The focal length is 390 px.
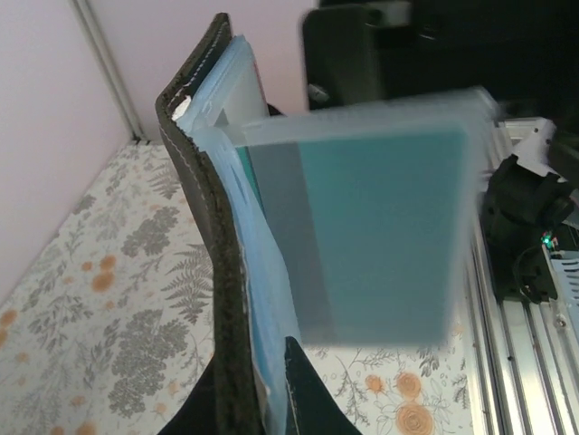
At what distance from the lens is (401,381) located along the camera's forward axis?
482 mm

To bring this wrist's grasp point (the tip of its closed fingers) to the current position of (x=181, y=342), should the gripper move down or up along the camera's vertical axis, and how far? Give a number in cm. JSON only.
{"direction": "down", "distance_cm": 14.1}

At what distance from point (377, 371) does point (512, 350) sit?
16.3cm

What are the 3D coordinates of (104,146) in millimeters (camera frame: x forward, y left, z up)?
(849, 419, 161)

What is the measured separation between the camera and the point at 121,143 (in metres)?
0.91

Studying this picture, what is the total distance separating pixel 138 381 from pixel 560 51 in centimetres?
54.2

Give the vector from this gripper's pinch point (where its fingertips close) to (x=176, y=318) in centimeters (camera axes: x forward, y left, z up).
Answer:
(47.1, 16.0, -11.5)

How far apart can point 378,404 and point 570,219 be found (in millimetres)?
405

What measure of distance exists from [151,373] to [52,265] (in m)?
0.31

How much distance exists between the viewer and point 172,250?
658 mm

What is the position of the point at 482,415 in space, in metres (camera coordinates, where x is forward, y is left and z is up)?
(0.451, -0.212, -0.219)

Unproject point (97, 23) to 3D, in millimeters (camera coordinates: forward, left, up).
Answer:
(765, 395, 399)

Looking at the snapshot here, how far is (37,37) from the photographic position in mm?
646

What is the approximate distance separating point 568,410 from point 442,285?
1.493 ft

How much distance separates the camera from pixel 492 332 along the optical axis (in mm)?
514

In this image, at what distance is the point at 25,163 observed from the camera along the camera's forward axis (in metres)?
0.64

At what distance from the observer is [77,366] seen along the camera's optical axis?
0.53 m

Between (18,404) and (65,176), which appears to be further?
(65,176)

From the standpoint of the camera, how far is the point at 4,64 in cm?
58.4

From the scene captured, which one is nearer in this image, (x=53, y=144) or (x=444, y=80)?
(x=444, y=80)

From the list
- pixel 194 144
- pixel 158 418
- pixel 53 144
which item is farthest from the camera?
pixel 53 144

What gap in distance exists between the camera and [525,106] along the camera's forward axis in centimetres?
16.0

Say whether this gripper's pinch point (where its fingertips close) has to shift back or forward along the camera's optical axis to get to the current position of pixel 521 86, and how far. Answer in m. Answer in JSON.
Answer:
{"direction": "forward", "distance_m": 0.058}

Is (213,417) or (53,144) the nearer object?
(213,417)

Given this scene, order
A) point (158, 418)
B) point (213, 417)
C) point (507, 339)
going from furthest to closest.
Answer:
point (507, 339), point (158, 418), point (213, 417)

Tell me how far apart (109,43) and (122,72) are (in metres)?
0.06

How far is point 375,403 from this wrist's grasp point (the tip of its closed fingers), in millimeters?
427
